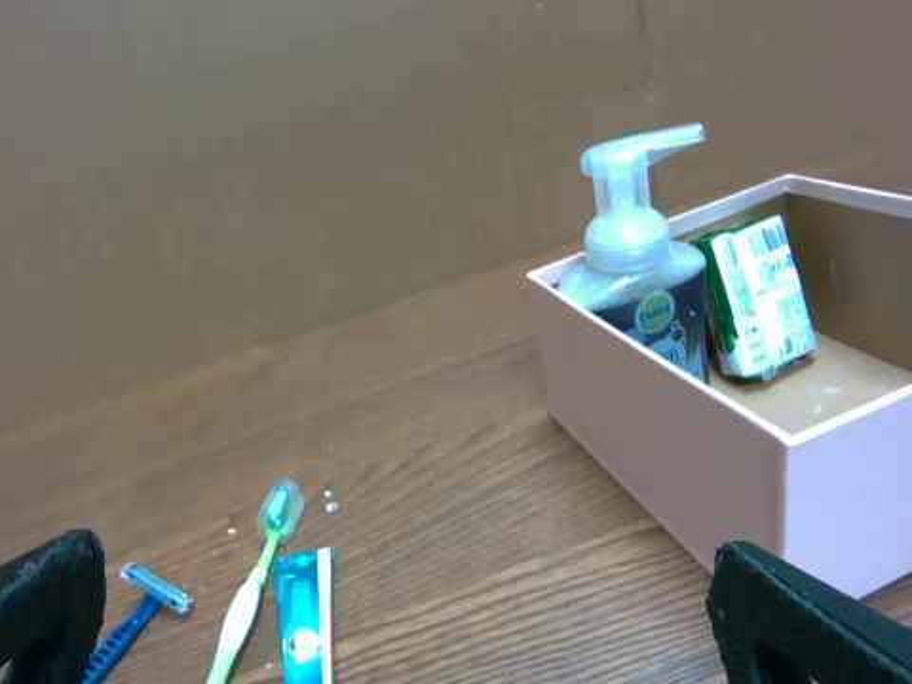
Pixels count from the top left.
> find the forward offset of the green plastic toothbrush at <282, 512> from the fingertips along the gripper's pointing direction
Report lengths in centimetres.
21.9
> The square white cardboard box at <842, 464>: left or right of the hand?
right
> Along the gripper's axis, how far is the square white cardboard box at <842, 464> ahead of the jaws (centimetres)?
9.3
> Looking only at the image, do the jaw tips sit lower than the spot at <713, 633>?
no
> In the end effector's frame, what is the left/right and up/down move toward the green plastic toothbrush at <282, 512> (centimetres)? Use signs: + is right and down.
[-7.9, 18.3]
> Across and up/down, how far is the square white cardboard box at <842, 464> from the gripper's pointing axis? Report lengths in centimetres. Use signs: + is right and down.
[14.2, 5.2]
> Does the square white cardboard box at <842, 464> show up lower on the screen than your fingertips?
no
